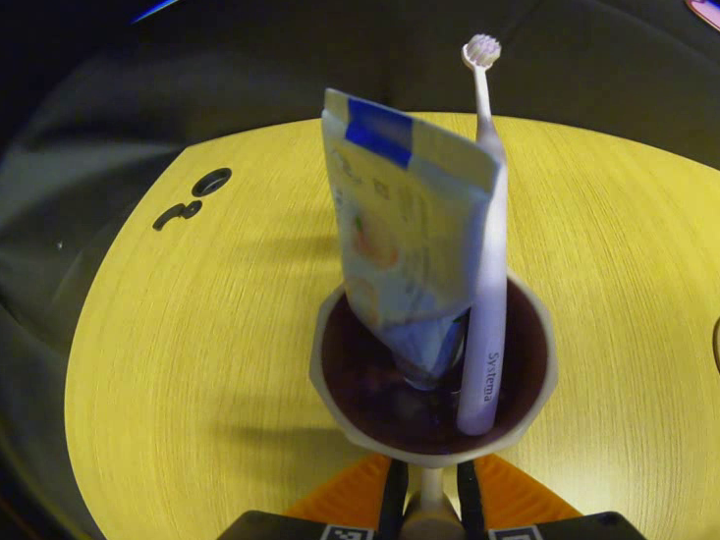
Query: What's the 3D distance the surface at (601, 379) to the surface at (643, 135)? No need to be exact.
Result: 39 centimeters
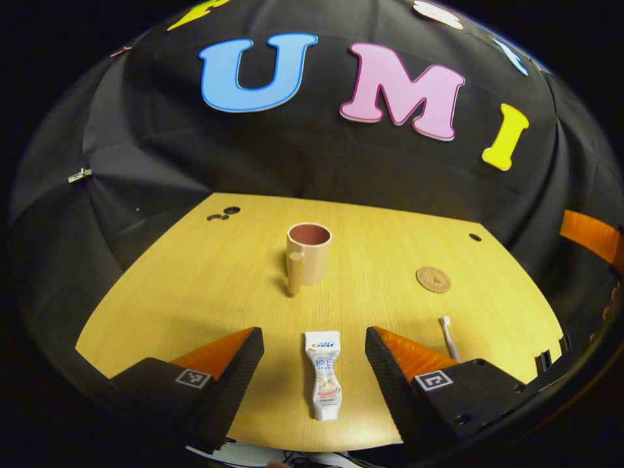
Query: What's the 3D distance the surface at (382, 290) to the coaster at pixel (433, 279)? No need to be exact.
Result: 14 centimeters
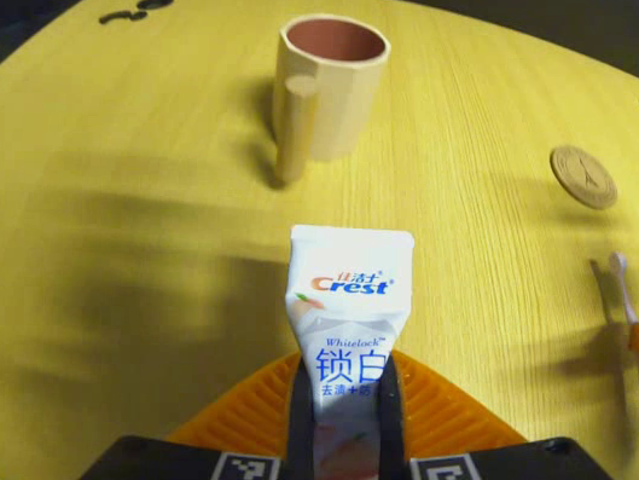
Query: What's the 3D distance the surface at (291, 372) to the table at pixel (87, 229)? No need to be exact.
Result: 20 centimeters
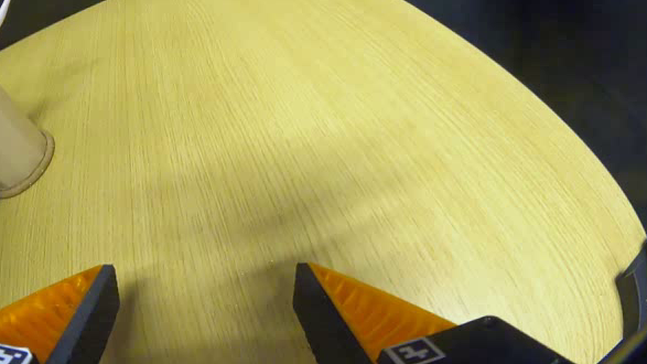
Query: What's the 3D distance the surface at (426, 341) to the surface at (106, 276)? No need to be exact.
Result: 13 centimeters
